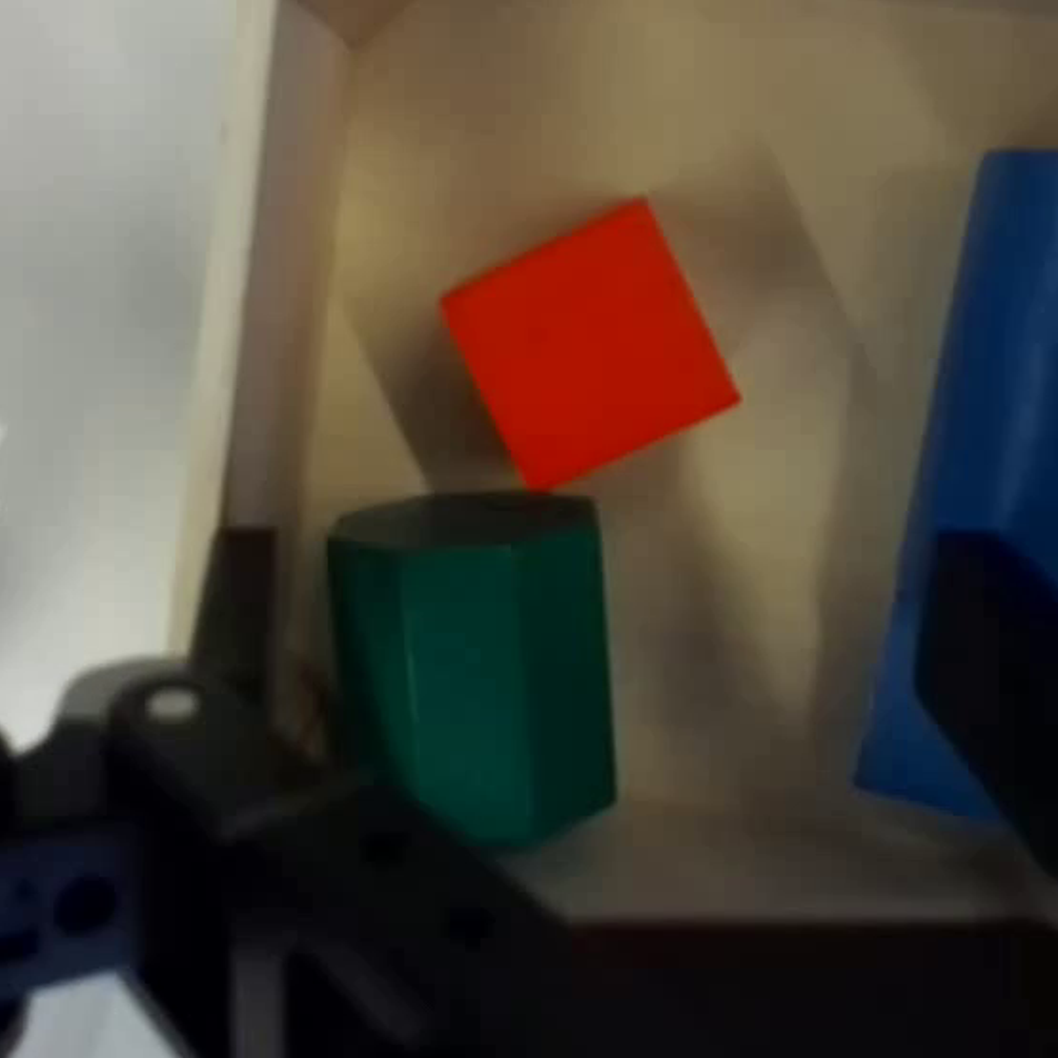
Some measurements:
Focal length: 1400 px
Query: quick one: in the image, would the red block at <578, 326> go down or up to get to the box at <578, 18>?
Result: up
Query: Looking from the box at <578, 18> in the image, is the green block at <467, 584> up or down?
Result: down
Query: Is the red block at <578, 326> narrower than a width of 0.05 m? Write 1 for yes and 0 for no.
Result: 1
